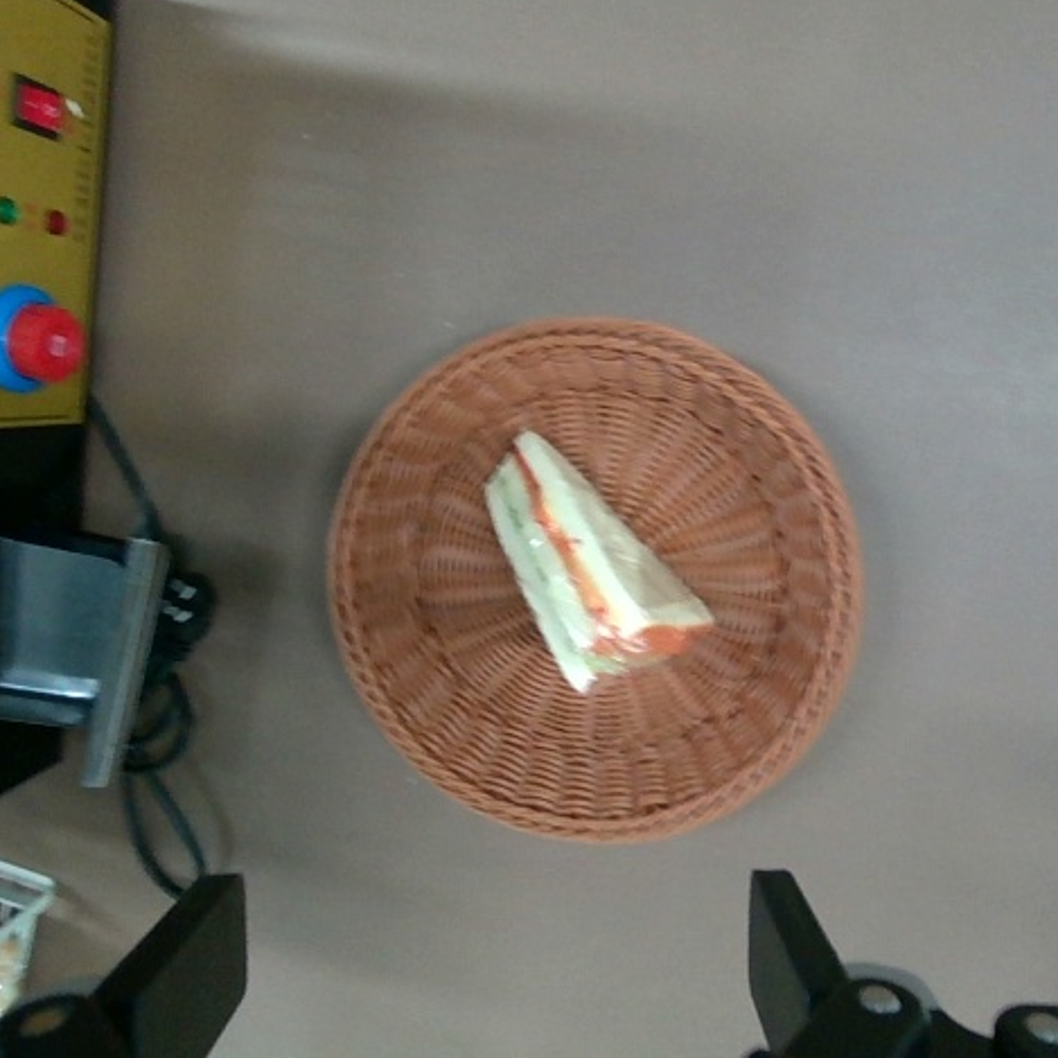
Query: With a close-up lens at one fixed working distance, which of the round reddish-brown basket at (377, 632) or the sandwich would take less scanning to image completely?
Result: the sandwich
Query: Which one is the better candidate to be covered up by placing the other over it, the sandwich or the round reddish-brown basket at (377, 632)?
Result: the sandwich
